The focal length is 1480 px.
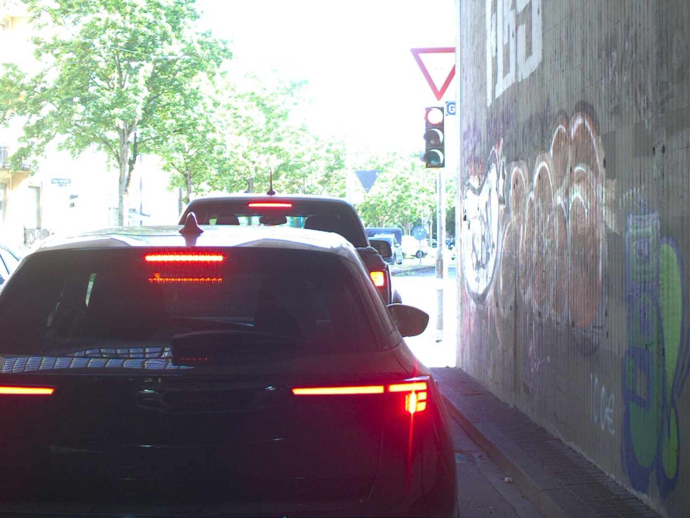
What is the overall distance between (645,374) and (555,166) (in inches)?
120

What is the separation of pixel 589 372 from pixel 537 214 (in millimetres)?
2251

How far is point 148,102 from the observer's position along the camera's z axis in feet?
176

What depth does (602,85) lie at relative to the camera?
906cm

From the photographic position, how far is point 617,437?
8.61 m

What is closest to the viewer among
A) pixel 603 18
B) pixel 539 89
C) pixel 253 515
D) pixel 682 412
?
pixel 253 515

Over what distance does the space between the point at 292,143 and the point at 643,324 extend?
71216 millimetres

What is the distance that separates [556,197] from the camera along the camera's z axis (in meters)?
10.7

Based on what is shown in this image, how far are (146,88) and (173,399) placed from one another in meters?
51.0

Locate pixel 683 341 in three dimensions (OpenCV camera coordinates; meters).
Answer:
(1.64, 0.40, 7.19)

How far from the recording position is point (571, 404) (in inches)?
398

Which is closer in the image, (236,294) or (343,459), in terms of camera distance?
(343,459)

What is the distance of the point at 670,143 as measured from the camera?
740 cm

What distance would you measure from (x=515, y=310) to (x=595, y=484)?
4.07 meters

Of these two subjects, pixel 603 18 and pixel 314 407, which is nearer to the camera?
pixel 314 407

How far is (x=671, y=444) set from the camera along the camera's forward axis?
7.38 meters

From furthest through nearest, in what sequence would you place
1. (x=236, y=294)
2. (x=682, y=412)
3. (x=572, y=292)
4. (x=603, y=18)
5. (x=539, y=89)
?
(x=539, y=89)
(x=572, y=292)
(x=603, y=18)
(x=682, y=412)
(x=236, y=294)

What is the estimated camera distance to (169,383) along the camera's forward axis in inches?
175

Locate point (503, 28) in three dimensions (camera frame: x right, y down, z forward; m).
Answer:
(1.41, -2.03, 13.15)

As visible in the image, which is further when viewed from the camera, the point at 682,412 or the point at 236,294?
the point at 682,412

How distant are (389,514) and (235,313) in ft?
2.82

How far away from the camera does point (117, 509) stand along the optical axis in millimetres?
4327

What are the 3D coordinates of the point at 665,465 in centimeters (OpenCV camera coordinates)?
(162, 103, 749)
